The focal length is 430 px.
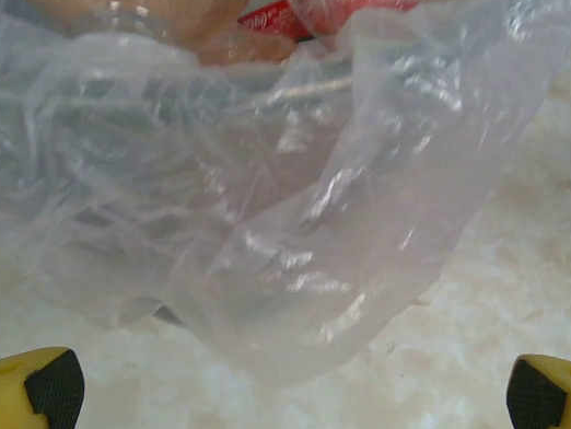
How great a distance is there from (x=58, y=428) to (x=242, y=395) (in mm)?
240

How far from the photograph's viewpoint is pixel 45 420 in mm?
82

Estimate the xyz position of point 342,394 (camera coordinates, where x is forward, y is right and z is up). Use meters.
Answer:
(0.315, 0.042, -0.133)

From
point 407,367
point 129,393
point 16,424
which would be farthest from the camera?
point 407,367

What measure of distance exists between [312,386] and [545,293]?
0.712 feet

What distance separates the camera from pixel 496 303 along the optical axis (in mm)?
356

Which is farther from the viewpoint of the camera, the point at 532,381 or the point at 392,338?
the point at 392,338

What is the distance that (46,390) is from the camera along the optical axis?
8.3 centimetres

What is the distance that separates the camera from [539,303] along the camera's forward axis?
1.177ft

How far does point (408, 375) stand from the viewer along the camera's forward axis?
32.4cm

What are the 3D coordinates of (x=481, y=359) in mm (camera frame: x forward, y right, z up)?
(333, 154, -114)

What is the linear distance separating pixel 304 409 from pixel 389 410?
0.206 feet

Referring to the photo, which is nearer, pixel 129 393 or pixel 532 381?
pixel 532 381

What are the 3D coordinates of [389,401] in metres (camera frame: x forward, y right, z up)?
(0.315, 0.077, -0.138)

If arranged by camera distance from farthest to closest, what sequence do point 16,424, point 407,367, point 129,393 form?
1. point 407,367
2. point 129,393
3. point 16,424

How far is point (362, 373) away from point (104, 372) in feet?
0.623

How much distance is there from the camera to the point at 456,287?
0.361 metres

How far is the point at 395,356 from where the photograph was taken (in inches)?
13.01

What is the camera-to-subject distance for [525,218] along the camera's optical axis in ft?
1.304

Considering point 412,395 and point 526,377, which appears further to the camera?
point 412,395

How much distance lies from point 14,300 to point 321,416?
0.248 m

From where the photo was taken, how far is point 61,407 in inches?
3.46

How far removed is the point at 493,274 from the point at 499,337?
0.180ft
